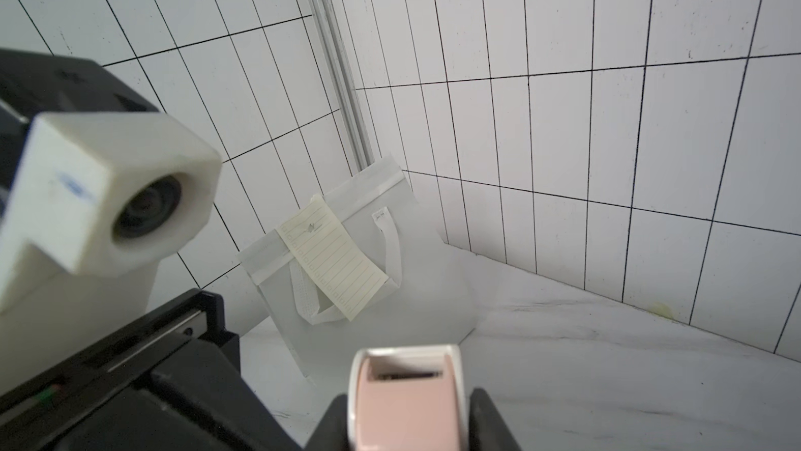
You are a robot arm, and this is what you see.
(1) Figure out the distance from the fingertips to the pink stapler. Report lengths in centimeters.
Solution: That's about 1.6 centimetres.
